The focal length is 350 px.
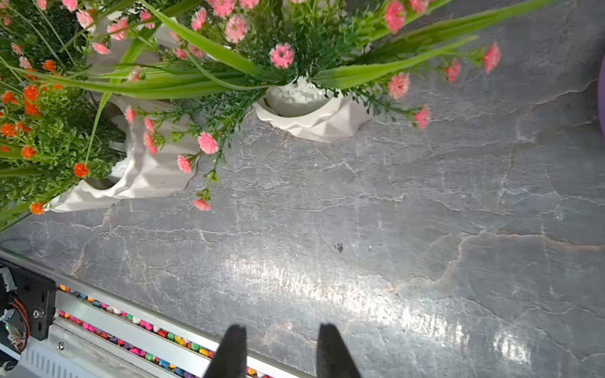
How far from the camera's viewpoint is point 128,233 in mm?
386

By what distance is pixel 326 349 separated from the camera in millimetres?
91

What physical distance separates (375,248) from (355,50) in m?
0.173

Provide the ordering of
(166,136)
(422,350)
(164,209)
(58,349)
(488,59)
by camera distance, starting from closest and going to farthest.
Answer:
(488,59) → (166,136) → (422,350) → (164,209) → (58,349)

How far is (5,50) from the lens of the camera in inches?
9.73

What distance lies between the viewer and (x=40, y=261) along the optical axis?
0.445 m

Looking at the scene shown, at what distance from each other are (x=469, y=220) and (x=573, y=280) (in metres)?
0.067

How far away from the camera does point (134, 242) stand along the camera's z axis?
0.383 meters

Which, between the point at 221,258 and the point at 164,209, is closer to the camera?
the point at 221,258

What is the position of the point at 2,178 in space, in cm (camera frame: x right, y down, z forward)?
(-21.3, -0.7, 23.0)

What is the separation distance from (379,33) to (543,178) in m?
0.183

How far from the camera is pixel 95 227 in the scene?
40.5 cm

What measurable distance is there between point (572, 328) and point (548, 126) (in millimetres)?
123

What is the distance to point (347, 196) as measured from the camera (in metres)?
0.294

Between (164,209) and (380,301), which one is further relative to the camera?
(164,209)

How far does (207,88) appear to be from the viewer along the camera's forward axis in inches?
6.72

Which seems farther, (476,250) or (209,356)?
(209,356)

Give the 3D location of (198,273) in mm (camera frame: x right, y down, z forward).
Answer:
(-107, 78, 354)

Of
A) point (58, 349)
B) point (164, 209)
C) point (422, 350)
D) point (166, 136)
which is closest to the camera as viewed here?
point (166, 136)

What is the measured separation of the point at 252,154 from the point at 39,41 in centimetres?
19.5

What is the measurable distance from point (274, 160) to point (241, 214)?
0.060m

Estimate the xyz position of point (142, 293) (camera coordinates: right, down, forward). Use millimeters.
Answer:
(-177, 106, 381)

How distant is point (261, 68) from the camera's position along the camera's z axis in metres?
0.172
